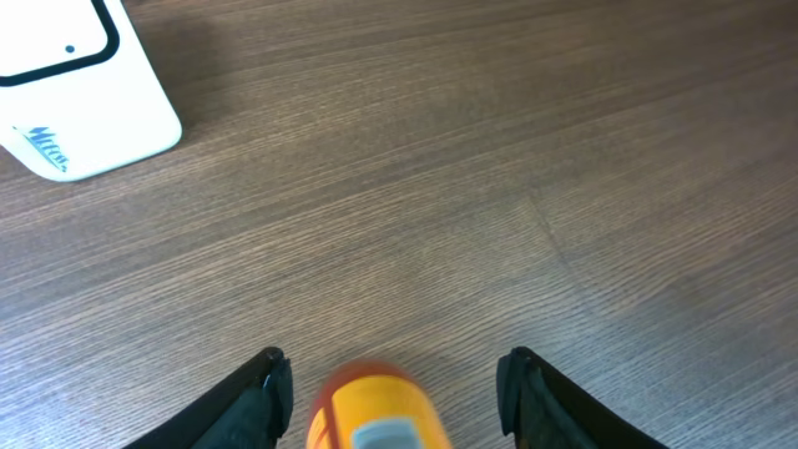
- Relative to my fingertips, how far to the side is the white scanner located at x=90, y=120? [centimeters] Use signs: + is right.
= -18.0
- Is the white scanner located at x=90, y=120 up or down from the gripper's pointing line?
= up
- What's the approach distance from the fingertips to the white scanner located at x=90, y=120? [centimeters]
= 16.6
